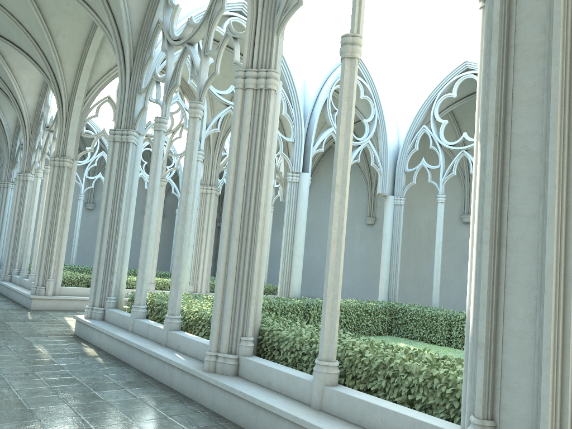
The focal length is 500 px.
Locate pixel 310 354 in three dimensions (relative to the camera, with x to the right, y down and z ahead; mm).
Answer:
(286, 1617, 5702)

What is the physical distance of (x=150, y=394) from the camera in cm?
594

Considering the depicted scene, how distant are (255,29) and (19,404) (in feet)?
16.8

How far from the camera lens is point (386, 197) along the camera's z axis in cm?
1505

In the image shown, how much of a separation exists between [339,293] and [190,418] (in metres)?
2.08

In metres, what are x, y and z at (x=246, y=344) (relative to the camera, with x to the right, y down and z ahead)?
(-0.47, 1.52, 5.79)

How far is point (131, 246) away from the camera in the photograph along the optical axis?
90.7 feet

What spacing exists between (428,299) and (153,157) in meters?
13.3

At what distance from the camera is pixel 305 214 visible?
12499 millimetres

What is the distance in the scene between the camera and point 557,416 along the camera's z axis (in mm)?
2858

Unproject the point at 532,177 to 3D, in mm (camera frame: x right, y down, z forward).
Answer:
(1594, -236, 3201)

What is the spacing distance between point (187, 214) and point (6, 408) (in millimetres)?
3420

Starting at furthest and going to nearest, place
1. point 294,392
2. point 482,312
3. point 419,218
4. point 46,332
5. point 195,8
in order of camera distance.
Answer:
point 419,218 > point 195,8 > point 46,332 > point 294,392 > point 482,312

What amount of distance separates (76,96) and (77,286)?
5330mm

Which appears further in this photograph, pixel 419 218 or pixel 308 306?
pixel 419 218

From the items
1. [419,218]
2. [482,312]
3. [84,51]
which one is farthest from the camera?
[419,218]

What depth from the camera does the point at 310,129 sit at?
513 inches

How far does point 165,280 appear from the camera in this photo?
1570 cm

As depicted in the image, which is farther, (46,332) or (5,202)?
(5,202)

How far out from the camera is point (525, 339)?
310cm

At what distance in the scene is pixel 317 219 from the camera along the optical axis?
24124 mm

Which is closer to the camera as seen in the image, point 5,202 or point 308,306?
point 308,306

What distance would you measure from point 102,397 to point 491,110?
5.00 metres
